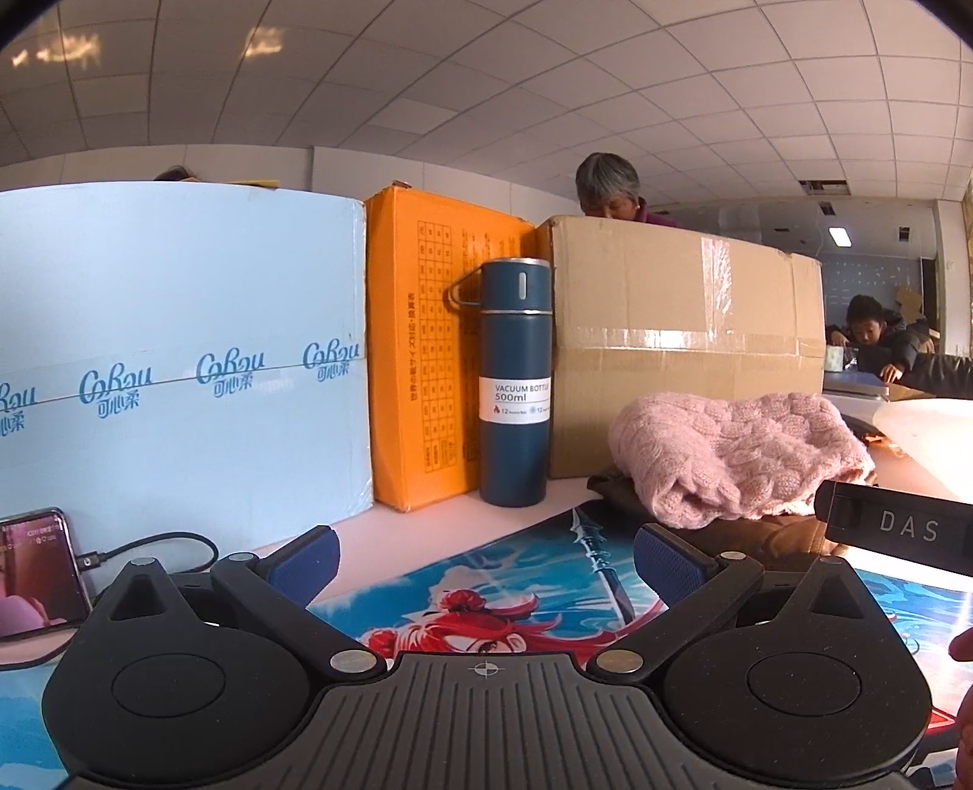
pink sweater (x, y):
(735, 456)
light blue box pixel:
(176, 364)
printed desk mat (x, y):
(547, 589)
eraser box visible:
False.
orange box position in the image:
(425, 340)
